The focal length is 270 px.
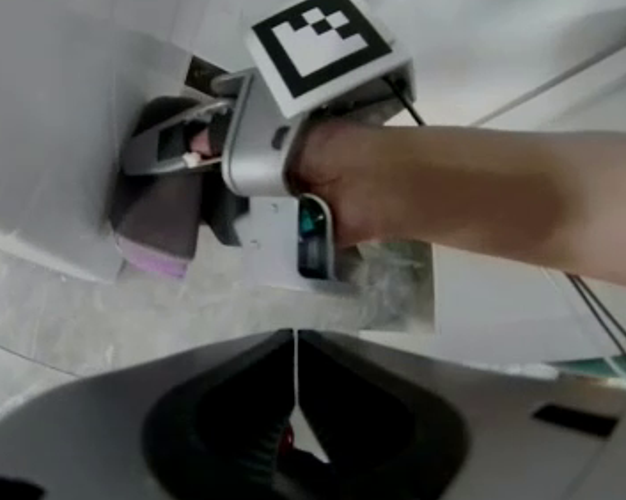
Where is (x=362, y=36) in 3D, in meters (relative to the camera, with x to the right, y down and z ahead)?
(0.023, -0.091, 0.092)

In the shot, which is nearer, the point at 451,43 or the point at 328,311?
the point at 451,43

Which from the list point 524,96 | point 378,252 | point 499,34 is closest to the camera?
point 499,34

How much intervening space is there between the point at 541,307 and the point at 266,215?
464mm

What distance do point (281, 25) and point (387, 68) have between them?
57mm

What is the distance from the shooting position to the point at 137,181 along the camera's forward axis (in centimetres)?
16.3

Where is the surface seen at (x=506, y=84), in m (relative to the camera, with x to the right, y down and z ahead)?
(0.374, -0.296, 0.383)

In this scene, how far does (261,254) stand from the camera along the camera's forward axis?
0.140 metres

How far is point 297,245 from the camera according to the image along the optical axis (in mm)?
133

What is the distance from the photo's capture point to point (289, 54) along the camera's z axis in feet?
0.319

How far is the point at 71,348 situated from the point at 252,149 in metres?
0.452

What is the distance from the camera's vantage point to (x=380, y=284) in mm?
712

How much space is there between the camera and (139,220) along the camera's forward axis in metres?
0.166

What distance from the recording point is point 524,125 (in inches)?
15.76

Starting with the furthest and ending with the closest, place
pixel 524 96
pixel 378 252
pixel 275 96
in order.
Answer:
pixel 378 252
pixel 524 96
pixel 275 96

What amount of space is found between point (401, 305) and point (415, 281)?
10.7cm

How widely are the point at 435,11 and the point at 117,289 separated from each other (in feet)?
2.208

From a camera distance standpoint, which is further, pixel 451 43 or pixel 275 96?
pixel 451 43

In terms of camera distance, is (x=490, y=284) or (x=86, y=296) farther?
(x=490, y=284)

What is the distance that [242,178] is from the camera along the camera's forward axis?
0.372ft

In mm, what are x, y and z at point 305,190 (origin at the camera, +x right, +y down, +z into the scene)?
(-4, -30, 135)

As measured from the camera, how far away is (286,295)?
549 millimetres
